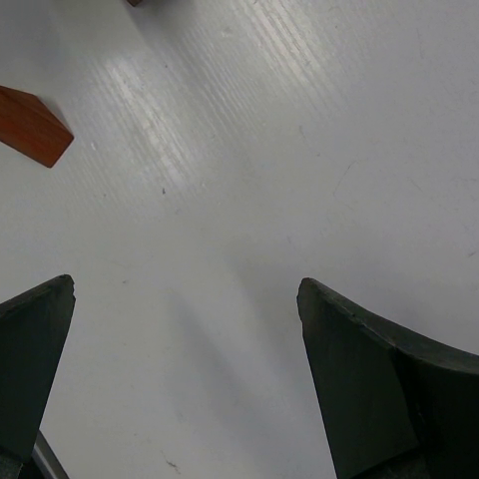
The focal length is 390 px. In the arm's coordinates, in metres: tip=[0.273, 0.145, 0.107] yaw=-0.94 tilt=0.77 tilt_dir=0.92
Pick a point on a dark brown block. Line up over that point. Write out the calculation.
Dark brown block: pixel (12, 115)
Where the gripper would land: (234, 245)
Error right in the image ≈ -0.132 m
Error up in the image ≈ 0.080 m
Image right, in the arm's axes = (cos(yaw), sin(yaw)) = (cos(-0.94), sin(-0.94)) = (0.590, -0.808)
Image up, in the arm's axes = (-sin(yaw), cos(yaw)) = (0.808, 0.590)
Move = error right × image right + error up × image up = -0.132 × (0.590, -0.808) + 0.080 × (0.808, 0.590) = (-0.013, 0.154) m
Target = tip + move = (0.273, 0.145) + (-0.013, 0.154) = (0.260, 0.299) m
Distance to move = √((-0.013)² + 0.154²) = 0.155 m
Lined up before moving (within 0.02 m)? 0.155 ≥ 0.02, so no
